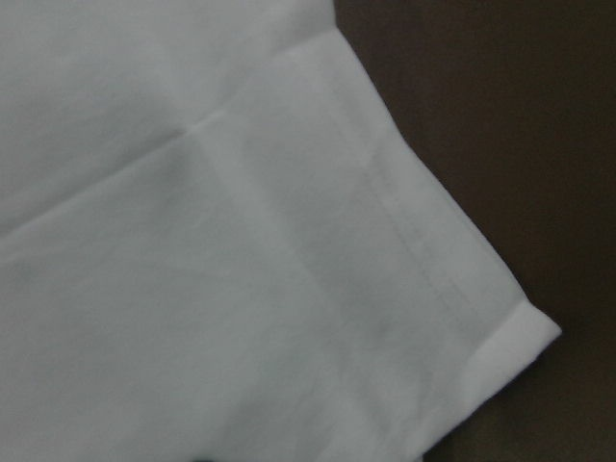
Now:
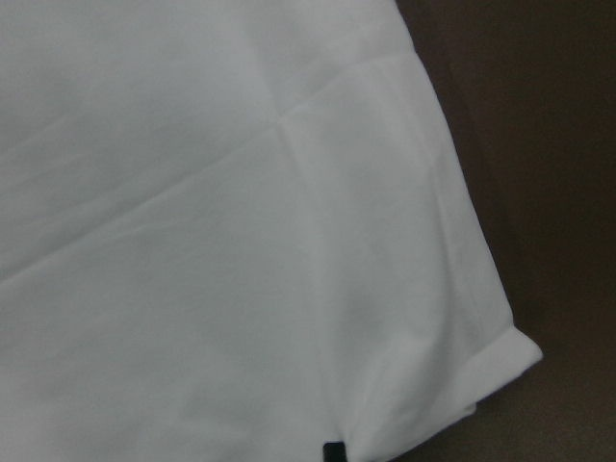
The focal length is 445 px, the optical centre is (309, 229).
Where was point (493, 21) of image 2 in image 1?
[452, 28]
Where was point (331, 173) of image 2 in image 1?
[266, 200]
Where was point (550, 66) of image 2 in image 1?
[516, 80]
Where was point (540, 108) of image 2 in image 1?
[505, 126]
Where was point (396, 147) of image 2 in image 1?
[341, 170]
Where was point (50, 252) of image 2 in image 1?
out of view
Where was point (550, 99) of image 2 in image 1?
[516, 117]
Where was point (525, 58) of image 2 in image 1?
[488, 70]
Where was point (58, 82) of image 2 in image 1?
out of view
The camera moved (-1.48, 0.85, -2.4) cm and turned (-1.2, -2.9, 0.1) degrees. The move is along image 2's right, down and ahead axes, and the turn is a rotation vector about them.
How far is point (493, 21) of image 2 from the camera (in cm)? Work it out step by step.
Match in image 1: (452, 28)
Lens distortion: small
With the camera's turn undone = (452, 28) rotated by (1.2, 2.9, -0.1) degrees = (478, 13)
Parallax in x = 478 − 493 = -15 px
Pixels from centre = 478 − 309 = 169 px
Depth = (focal length × move right − pixels from centre × move ahead) / parallax = (445 × (-1.48) − 169 × (-2.4)) / (-15) = (-658.6 − (-405.6)) / (-15) = -253 / (-15) = 16.9 cm
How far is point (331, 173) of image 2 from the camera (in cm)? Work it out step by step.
Match in image 1: (266, 200)
Lens distortion: small
With the camera's turn undone = (266, 200) rotated by (1.2, 2.9, -0.1) degrees = (289, 191)
Parallax in x = 289 − 331 = -42 px
Pixels from centre = 289 − 309 = -20 px
Depth = (focal length × move right − pixels from centre × move ahead) / parallax = (445 × (-1.48) − (-20) × (-2.4)) / (-42) = (-658.6 − 48) / (-42) = -706.6 / (-42) = 16.8 cm
